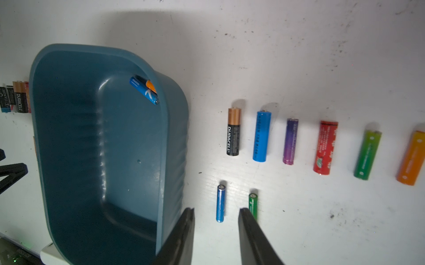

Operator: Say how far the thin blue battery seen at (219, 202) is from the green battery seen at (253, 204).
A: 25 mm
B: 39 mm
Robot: B
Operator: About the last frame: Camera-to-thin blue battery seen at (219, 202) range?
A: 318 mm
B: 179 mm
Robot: B
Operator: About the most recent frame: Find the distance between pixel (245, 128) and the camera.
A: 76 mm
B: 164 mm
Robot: B
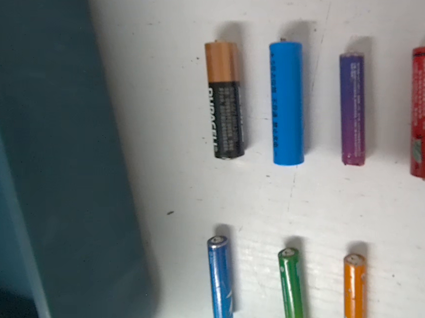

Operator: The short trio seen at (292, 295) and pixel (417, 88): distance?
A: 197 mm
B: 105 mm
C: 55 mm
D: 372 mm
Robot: B
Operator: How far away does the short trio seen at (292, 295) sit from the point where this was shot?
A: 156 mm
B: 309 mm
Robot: A
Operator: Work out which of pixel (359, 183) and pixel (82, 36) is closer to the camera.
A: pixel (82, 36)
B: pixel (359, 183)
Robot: B
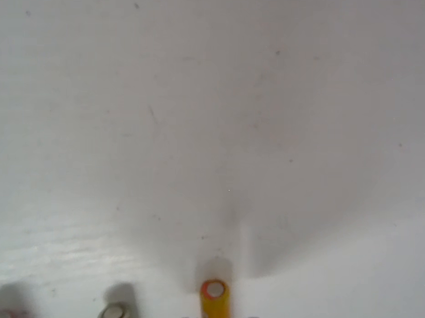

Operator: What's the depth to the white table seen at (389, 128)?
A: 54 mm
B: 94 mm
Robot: B
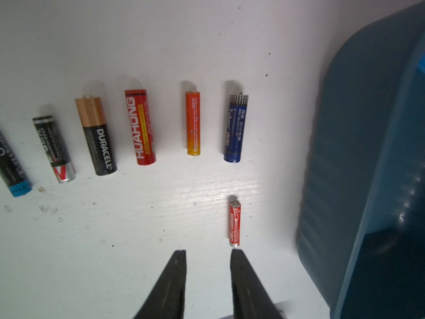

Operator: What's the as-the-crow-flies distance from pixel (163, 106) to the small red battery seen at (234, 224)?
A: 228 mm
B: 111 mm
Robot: B
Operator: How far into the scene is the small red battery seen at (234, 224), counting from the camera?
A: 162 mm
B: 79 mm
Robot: A
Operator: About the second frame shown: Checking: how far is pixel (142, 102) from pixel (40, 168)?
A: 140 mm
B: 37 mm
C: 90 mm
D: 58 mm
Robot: D
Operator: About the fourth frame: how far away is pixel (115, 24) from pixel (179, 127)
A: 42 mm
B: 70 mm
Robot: B
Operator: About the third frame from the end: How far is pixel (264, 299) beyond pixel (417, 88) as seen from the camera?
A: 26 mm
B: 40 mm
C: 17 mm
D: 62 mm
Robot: D
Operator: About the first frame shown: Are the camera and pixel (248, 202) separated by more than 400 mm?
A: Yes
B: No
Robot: B
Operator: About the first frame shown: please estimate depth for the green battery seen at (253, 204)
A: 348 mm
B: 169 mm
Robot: B
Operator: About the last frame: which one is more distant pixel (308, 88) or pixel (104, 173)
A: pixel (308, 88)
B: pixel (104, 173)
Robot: A
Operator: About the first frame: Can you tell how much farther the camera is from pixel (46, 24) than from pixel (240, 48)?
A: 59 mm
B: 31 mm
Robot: A
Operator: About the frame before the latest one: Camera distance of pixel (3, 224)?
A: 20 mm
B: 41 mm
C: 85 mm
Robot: C
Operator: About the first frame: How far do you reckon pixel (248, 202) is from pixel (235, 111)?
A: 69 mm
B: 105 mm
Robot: B
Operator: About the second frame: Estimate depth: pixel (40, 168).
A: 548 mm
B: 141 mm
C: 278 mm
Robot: B
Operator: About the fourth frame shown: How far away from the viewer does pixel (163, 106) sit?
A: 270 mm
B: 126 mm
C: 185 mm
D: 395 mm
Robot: B
